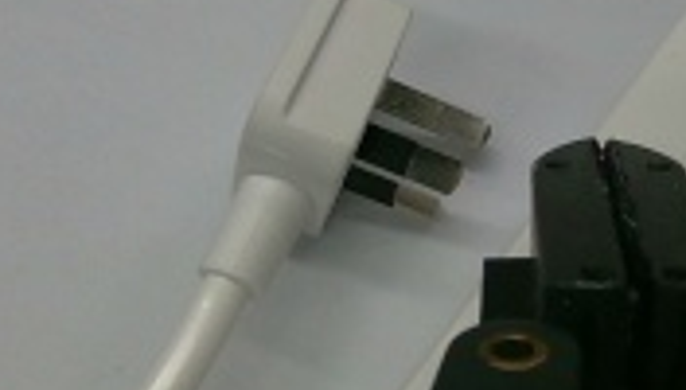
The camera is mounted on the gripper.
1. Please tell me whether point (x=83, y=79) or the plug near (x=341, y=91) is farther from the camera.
Point (x=83, y=79).
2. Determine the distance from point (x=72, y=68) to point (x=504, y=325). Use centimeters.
Approx. 14.7 centimeters.
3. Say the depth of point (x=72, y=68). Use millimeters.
Approx. 196 millimeters.
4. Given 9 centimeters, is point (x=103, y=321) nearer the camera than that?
No.
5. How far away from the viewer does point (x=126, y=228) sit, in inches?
Approx. 6.7 inches.
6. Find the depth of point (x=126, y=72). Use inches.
Approx. 7.6 inches.
